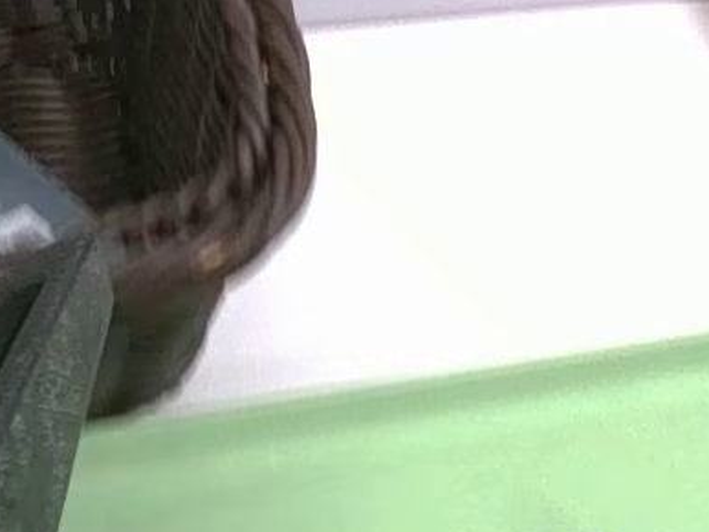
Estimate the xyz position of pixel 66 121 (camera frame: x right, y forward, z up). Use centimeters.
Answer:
(-8.7, 36.9, 4.4)

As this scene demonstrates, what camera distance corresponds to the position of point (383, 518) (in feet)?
0.946

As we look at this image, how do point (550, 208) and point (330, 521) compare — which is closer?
point (330, 521)

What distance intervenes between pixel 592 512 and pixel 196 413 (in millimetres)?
102

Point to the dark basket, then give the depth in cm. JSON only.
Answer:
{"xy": [231, 103], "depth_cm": 25.7}

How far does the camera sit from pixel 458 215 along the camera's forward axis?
36.3 centimetres

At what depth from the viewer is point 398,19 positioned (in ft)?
1.408

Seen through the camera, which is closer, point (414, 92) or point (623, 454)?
point (623, 454)

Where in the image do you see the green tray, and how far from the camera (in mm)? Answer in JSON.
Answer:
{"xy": [376, 470], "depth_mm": 297}

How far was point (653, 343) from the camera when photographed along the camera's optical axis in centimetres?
31.6

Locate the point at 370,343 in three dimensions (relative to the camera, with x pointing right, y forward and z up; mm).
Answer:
(5, 329, -22)

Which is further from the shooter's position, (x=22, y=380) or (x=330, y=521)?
(x=330, y=521)

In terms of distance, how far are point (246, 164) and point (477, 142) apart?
165 mm

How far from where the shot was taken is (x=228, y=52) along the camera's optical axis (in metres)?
0.266

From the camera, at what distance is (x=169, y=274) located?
0.721 ft

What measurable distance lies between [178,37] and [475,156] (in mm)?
113

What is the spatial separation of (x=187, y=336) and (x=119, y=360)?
0.054 ft

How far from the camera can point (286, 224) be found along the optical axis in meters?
0.231

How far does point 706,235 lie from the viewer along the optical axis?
35.9 centimetres
